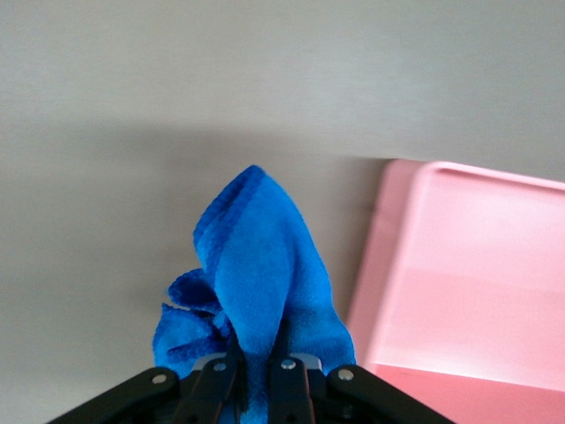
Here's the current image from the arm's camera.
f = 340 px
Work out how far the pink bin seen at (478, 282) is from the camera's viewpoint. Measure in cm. 34.3 cm
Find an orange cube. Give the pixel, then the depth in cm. Not in the image
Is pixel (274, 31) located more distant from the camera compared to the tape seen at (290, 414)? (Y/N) Not in view
